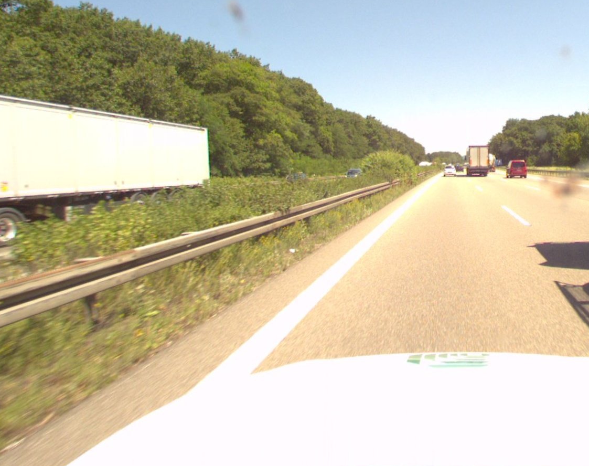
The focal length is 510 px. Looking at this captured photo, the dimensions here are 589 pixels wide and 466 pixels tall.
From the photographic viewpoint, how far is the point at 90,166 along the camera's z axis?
19.0 meters

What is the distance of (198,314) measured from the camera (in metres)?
5.90

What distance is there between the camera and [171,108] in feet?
192

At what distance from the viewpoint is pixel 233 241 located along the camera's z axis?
8.09 metres

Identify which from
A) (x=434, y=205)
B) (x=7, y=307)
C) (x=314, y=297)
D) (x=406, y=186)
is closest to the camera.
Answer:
(x=7, y=307)

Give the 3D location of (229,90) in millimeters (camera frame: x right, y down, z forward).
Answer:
(-8505, -19894, 75276)

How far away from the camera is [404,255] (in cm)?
844

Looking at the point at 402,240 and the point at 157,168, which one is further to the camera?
the point at 157,168

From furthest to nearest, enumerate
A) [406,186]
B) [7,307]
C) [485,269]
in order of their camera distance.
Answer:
[406,186]
[485,269]
[7,307]

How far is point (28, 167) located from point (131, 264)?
1222cm

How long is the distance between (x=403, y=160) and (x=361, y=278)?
29.7 metres

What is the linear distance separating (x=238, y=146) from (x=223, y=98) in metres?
6.68

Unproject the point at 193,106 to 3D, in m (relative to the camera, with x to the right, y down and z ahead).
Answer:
(-10.81, -14.27, 61.80)

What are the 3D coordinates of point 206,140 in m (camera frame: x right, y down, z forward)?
(-3.97, -4.49, 26.53)

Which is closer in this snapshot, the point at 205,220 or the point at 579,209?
the point at 205,220

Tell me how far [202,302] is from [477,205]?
13.4m

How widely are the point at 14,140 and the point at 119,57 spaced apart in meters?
58.2

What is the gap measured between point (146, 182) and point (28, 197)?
557cm

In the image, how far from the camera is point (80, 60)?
51.2 m

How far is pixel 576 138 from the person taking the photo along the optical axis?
218 ft

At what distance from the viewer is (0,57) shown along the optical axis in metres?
41.1

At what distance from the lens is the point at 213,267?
788 centimetres

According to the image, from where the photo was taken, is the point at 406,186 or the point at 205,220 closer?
the point at 205,220
